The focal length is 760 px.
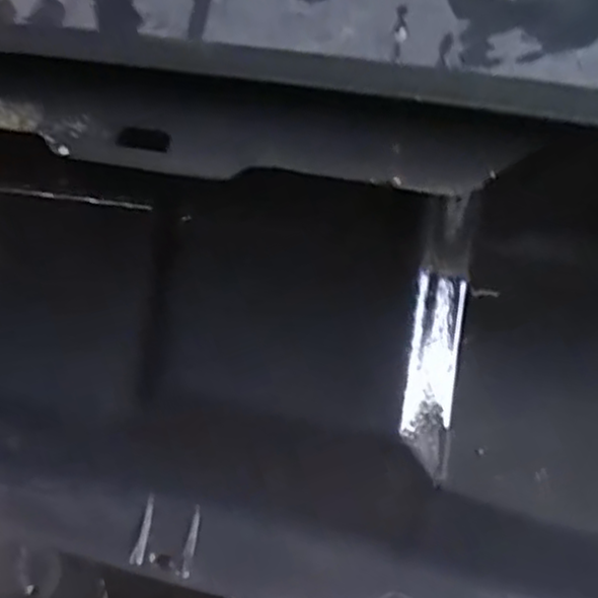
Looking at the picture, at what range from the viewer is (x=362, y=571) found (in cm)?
40.0

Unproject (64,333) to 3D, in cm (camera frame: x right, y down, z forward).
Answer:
(-13.1, 2.0, 41.6)

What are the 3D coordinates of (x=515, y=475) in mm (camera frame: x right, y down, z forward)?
(105, 88, 379)

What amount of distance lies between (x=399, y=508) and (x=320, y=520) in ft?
0.138

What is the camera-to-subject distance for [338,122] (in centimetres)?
17.9

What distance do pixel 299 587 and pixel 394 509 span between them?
0.068m

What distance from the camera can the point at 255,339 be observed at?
1.270 feet

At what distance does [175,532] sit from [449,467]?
15.3cm

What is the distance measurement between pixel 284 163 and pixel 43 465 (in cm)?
31.1

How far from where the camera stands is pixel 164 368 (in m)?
0.407

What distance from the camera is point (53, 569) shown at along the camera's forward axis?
0.596 m

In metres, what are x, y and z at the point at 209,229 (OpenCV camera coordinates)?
(-0.044, -0.032, 0.364)

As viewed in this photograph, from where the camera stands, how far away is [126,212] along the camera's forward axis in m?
0.371

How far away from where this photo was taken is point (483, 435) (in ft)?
1.247

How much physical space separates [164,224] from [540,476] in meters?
0.220

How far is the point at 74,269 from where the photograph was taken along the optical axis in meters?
0.399

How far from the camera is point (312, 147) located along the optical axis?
18.6 centimetres
